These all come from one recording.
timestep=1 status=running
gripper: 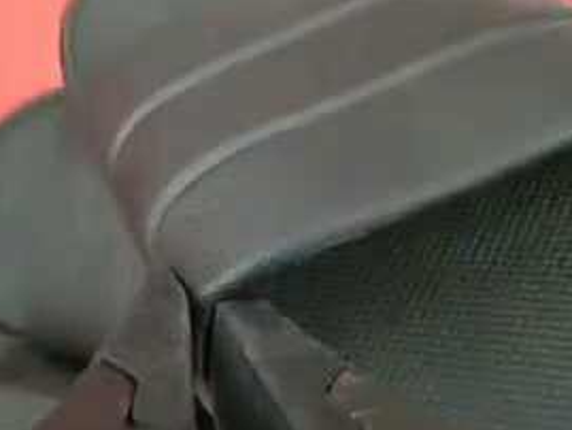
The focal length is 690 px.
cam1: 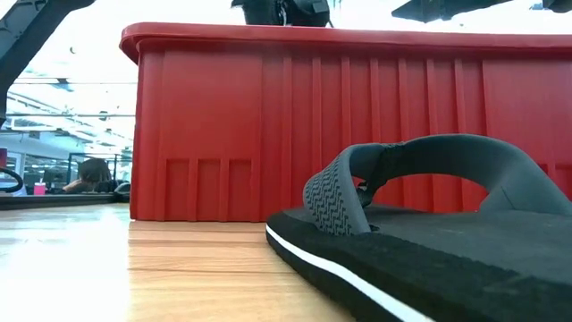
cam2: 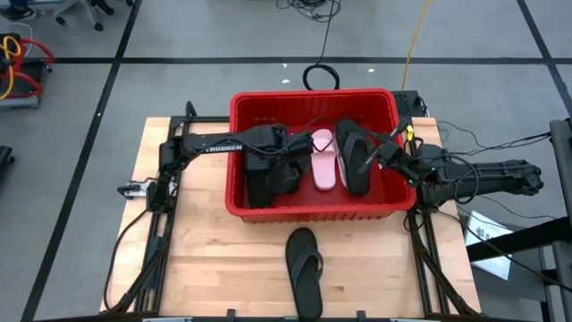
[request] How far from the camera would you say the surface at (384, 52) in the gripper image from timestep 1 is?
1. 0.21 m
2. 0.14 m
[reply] 2. 0.14 m
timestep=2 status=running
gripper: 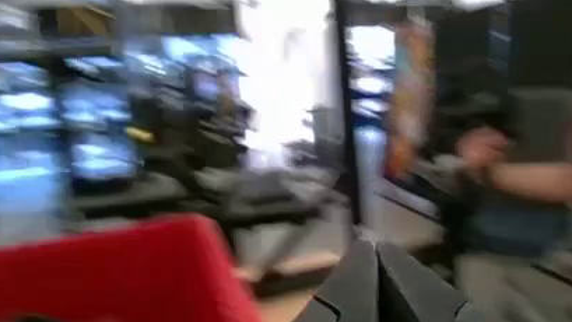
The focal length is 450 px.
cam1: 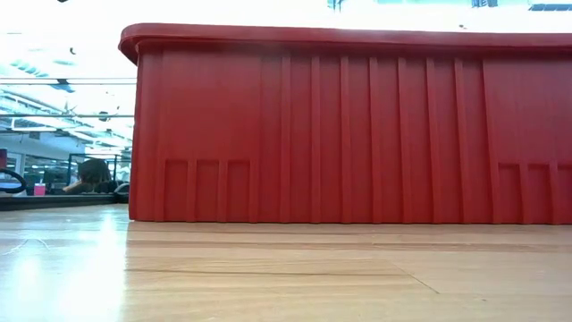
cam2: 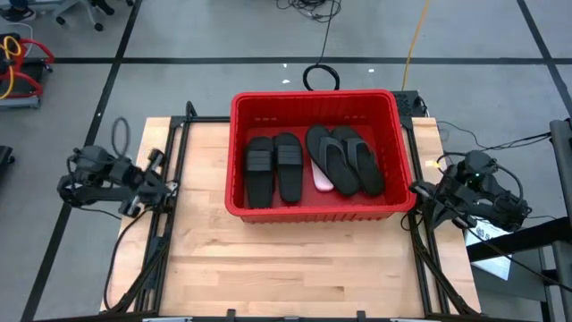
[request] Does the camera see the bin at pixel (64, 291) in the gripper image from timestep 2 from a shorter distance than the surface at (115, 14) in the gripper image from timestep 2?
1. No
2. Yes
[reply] 2. Yes
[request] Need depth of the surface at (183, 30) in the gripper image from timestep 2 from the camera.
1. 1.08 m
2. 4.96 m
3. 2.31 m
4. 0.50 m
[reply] 2. 4.96 m
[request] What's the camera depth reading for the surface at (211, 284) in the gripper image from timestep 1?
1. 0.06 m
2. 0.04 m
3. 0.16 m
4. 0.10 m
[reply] 4. 0.10 m
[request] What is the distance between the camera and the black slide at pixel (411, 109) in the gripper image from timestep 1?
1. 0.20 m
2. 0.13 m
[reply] 2. 0.13 m
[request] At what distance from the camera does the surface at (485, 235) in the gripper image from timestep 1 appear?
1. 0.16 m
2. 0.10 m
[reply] 1. 0.16 m
